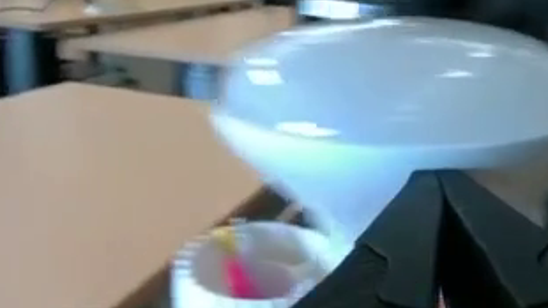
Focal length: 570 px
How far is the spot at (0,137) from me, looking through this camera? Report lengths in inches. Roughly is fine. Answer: 45 inches
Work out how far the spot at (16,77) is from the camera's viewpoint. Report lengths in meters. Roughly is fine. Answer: 2.51 meters
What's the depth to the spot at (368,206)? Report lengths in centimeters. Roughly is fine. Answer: 12 centimeters
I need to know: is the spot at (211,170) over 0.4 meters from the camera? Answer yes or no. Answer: Yes
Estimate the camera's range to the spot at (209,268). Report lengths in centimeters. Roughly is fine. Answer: 44 centimeters
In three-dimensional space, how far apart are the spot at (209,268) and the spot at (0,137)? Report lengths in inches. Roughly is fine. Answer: 33 inches
